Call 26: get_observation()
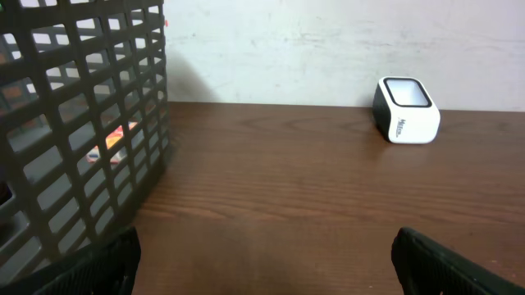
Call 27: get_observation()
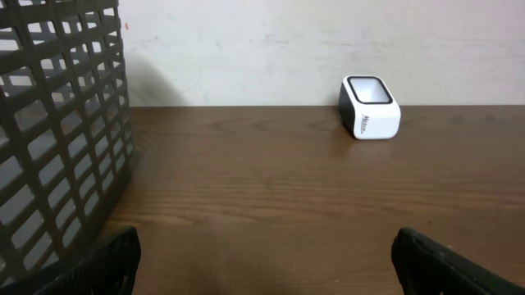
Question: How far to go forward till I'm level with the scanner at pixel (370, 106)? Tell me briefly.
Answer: I'd say 0.386 m.

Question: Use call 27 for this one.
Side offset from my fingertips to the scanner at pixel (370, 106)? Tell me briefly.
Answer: 0.188 m right.

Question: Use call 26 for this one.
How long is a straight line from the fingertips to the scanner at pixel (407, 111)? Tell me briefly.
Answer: That's about 0.444 m.

